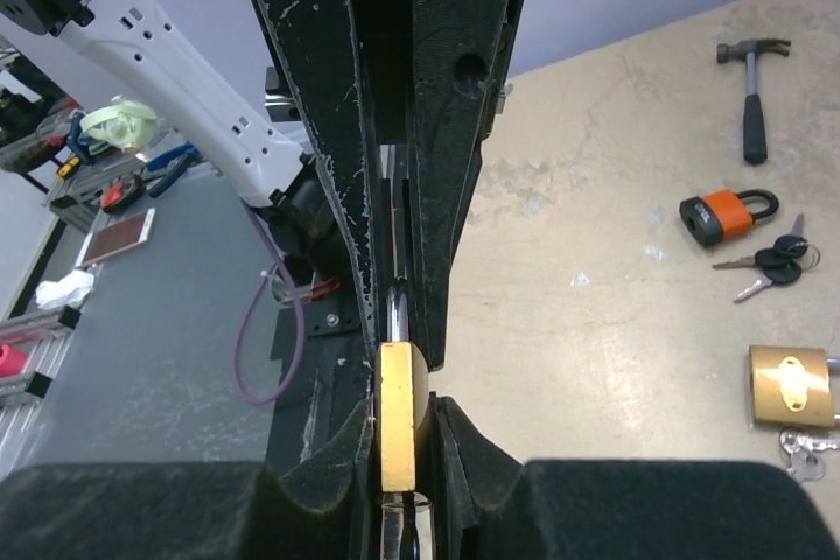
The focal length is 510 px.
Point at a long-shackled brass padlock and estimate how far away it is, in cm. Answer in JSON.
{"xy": [790, 370], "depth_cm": 35.3}
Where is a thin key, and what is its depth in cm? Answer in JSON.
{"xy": [779, 277], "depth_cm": 40.0}
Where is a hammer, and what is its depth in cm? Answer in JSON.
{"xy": [751, 47], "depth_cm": 52.5}
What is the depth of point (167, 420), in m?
0.579
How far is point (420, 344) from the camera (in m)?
0.136
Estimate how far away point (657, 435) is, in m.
0.380
